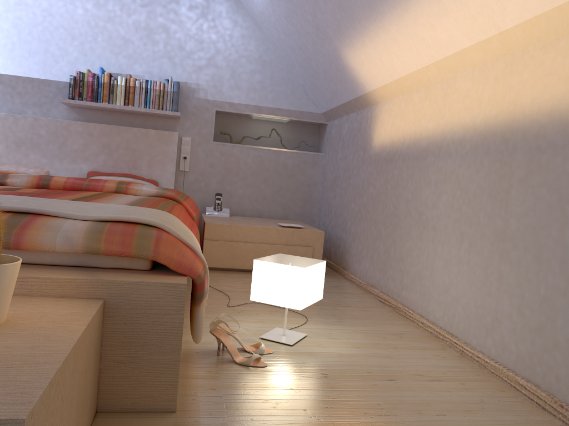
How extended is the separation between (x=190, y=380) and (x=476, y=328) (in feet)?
3.87

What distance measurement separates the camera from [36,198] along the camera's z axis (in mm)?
1799

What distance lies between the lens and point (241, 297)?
273cm

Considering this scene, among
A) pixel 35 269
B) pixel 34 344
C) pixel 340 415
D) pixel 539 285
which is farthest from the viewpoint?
pixel 539 285

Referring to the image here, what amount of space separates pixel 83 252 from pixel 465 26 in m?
1.73

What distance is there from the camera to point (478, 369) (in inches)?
75.2

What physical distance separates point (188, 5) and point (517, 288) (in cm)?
353

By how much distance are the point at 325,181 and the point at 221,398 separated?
311 centimetres

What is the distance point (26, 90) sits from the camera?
3.97 m

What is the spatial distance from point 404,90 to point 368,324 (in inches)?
53.9

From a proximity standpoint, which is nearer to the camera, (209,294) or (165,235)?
(165,235)

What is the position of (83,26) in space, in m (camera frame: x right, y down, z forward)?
(-1.64, -1.52, 4.01)

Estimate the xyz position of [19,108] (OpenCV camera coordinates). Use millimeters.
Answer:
(-2134, -840, 3971)

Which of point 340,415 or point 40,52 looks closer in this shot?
point 340,415

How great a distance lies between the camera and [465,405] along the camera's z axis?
5.15 ft

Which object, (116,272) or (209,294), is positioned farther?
(209,294)

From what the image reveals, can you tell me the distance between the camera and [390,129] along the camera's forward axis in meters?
3.05

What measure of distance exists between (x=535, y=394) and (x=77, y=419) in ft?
4.64

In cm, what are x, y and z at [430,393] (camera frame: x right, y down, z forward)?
(49, 60, 164)

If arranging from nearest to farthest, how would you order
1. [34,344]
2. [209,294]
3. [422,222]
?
1. [34,344]
2. [422,222]
3. [209,294]

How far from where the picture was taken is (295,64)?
4141 millimetres

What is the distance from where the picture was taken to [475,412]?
59.9 inches

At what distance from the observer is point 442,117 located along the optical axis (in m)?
2.43
